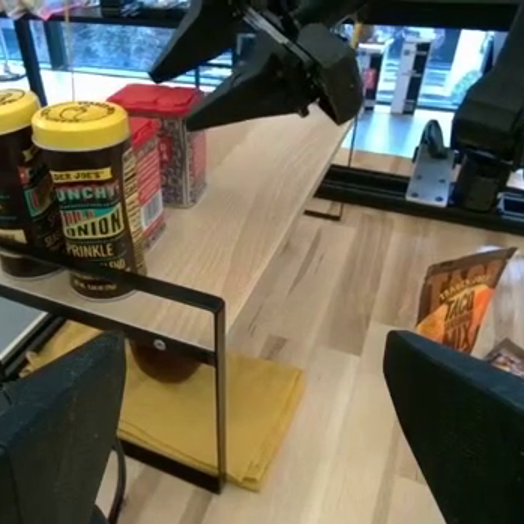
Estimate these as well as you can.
**In this photo, with respect to the yellow-lidded spice jar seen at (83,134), does the yellow cloth seen at (165,422) appear left or right?**
right

**Looking at the yellow cloth seen at (165,422), would the yellow-lidded spice jar have to come closer to the camera or go farther from it to end up there?**
farther

